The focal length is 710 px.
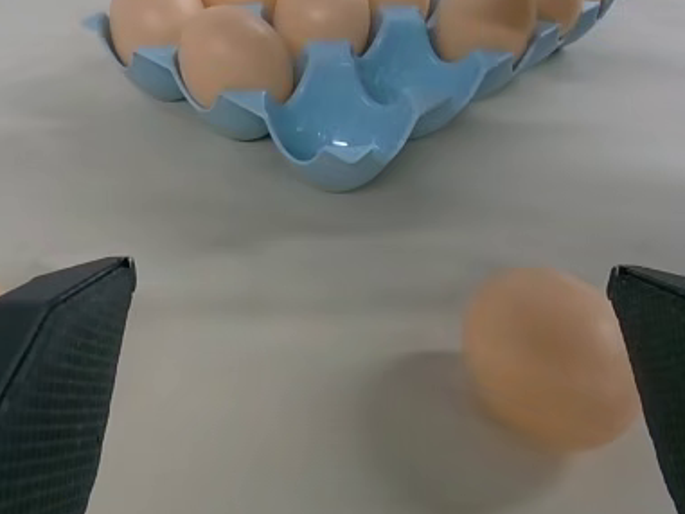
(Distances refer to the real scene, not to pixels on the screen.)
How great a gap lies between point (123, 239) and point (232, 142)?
0.070 meters

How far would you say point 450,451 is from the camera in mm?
170

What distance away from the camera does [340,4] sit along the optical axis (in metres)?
0.274

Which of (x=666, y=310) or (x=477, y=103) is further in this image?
(x=477, y=103)

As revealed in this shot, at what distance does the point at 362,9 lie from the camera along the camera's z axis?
0.909 ft

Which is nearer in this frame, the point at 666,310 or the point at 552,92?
the point at 666,310

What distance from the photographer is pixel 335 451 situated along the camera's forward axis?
16.7 cm

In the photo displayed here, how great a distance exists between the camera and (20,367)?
6.6cm

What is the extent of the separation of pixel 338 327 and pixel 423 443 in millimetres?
42

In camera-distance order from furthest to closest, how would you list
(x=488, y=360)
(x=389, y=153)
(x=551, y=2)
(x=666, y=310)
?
(x=551, y=2)
(x=389, y=153)
(x=488, y=360)
(x=666, y=310)

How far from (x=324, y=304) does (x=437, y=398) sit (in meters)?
0.044

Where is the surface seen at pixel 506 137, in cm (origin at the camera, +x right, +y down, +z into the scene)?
(6.6, -4.9, 29.2)

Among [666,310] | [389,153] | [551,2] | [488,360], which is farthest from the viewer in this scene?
[551,2]

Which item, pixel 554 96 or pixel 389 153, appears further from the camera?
pixel 554 96

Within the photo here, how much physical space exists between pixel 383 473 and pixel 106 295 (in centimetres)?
9.5

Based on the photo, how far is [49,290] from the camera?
8.0 cm

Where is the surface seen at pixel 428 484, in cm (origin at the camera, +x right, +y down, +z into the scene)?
(1.9, 5.2, 16.3)

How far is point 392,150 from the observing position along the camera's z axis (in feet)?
0.777

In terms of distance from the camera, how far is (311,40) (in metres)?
0.268

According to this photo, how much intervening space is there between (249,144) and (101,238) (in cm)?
7.5

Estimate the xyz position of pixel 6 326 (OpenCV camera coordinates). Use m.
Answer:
(-0.034, 0.007, 0.072)

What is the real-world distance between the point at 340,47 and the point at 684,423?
0.205 m

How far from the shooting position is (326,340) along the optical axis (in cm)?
19.4
